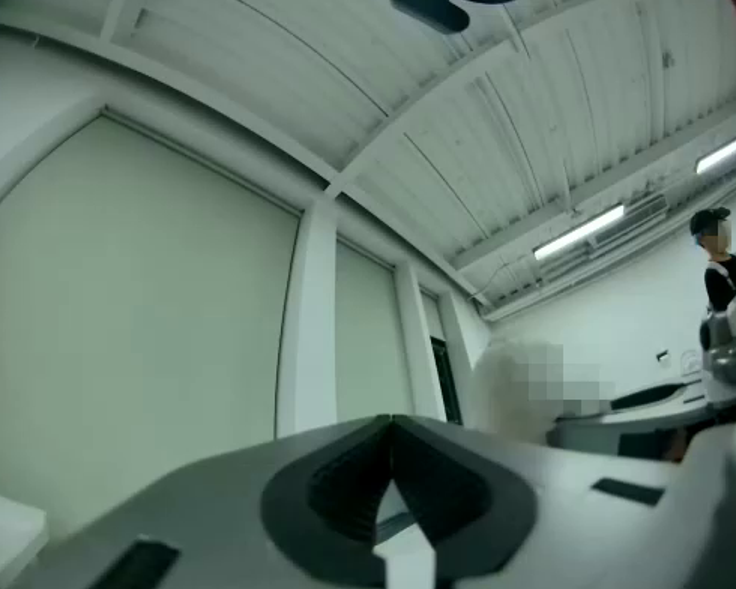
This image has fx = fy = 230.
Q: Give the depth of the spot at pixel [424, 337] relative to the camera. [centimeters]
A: 167.4 centimeters.
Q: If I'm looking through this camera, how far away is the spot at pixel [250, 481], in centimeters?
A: 4.9 centimeters.
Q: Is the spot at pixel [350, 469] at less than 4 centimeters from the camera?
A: Nope.
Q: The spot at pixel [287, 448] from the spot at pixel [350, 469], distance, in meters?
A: 0.024 meters.
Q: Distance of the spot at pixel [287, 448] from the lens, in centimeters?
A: 6.8 centimeters.
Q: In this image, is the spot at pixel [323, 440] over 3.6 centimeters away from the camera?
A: Yep.
